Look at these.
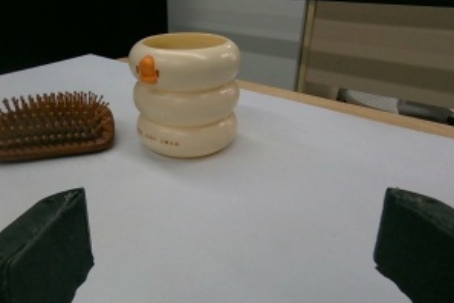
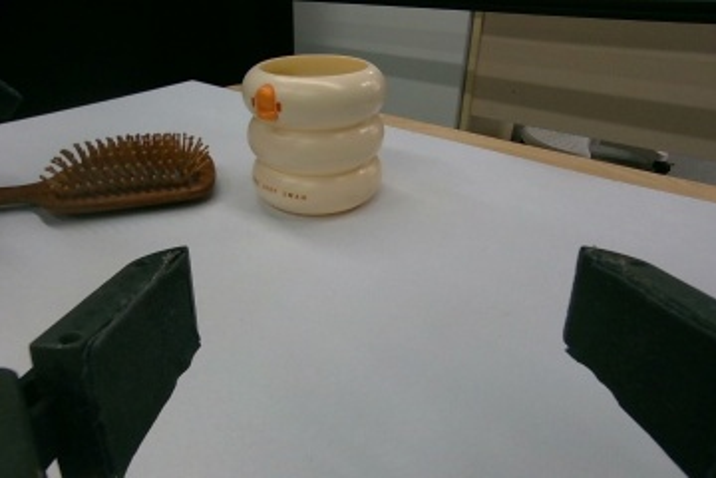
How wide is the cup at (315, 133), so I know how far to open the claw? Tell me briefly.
0.098 m or so.
